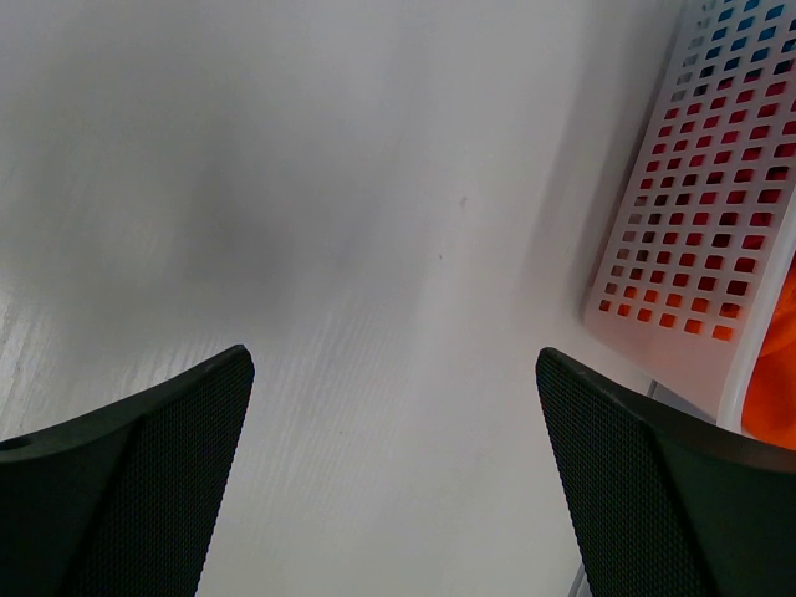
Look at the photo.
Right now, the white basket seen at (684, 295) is 16.2 cm from the gripper tips.
